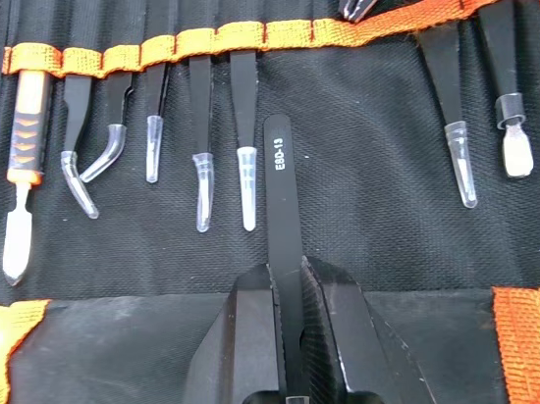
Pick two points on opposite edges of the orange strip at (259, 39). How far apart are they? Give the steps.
Real size ≈ 16.5 cm
Edges: (3, 67), (467, 17)
Size in pixels = √((467 - 3)² + (67 - 17)²) = 467 px
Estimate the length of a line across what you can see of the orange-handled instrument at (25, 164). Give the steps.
Real size ≈ 7.9 cm
Edges: (13, 285), (35, 71)
Size in pixels = √((35 - 13)² + (285 - 71)²) = 215 px
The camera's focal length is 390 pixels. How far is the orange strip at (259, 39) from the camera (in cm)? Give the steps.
Distance from the camera = focal length × real size / size in pixels = 390 × 16.5 / 467 = 13.8 cm
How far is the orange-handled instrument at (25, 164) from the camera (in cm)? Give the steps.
Distance from the camera = focal length × real size / size in pixels = 390 × 7.9 / 215 = 14.3 cm
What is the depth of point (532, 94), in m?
0.111
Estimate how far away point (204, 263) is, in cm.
12.1
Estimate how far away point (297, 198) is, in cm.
12.1
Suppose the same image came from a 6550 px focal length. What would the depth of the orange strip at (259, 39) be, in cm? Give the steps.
Distance from the camera = focal length × real size / size in pixels = 6550 × 16.5 / 467 = 231.4 cm
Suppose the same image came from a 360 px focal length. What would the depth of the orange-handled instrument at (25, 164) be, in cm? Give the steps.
Distance from the camera = focal length × real size / size in pixels = 360 × 7.9 / 215 = 13.2 cm
